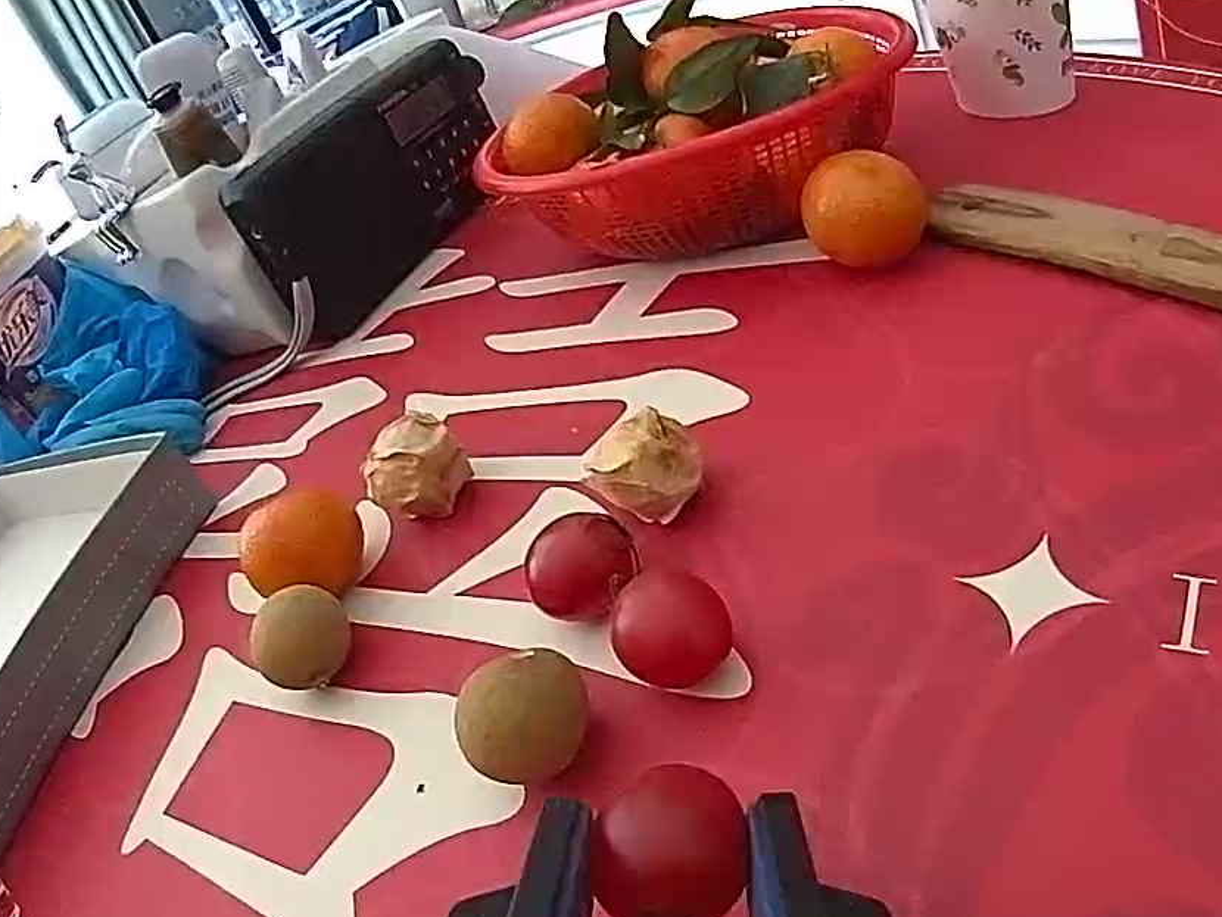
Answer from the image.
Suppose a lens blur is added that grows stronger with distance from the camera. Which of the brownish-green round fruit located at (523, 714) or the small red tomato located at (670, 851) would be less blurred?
The small red tomato.
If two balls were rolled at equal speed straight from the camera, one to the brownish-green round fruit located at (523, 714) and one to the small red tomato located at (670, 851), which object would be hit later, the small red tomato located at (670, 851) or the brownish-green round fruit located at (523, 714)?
The brownish-green round fruit.
